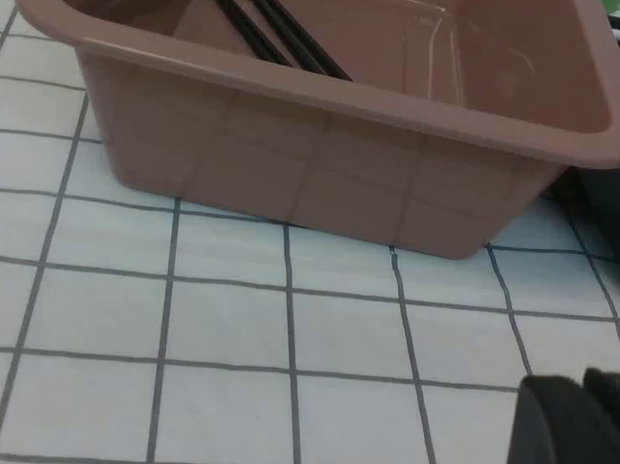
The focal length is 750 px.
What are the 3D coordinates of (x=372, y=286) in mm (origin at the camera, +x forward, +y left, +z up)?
(313, -26, -23)

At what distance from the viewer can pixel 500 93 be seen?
389mm

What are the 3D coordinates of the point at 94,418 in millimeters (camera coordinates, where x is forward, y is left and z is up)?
(241, 70, -61)

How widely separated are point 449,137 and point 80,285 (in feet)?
0.474

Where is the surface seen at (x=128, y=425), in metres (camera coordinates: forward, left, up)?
(0.242, 0.059, -0.063)

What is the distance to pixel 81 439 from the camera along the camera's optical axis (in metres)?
0.235

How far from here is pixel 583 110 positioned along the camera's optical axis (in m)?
0.299

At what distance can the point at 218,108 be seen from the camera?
267 mm

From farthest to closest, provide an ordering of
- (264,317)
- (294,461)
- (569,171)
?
(569,171)
(264,317)
(294,461)

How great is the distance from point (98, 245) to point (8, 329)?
0.051 metres

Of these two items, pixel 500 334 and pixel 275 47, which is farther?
pixel 275 47

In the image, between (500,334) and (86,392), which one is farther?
(500,334)

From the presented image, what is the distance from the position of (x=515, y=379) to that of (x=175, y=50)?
6.97 inches

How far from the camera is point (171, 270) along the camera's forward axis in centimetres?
29.4

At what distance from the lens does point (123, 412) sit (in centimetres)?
24.5

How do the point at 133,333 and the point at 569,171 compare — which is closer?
the point at 133,333

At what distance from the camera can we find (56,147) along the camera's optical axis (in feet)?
1.086

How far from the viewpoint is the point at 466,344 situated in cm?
30.1

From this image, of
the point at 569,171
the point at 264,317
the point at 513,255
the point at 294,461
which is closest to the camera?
the point at 294,461

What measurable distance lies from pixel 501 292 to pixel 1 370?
0.666ft

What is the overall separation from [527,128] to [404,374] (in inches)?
3.93

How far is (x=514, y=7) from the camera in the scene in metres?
0.409

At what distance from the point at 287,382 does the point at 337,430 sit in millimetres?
25
